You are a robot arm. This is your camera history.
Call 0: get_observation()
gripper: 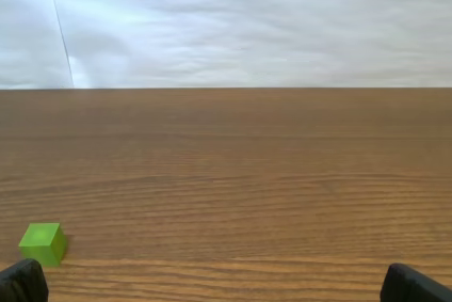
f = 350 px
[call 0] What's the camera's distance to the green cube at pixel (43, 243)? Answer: Around 288 mm
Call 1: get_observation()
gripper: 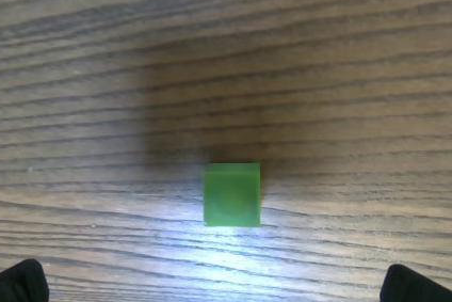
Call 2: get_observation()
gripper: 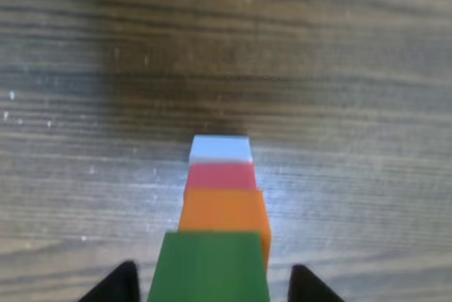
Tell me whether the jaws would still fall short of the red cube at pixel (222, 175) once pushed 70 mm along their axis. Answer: No
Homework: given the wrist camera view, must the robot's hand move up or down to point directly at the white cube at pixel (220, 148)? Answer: Up
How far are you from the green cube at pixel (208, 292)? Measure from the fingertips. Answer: Around 22 mm
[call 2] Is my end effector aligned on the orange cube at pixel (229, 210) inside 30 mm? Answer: Yes
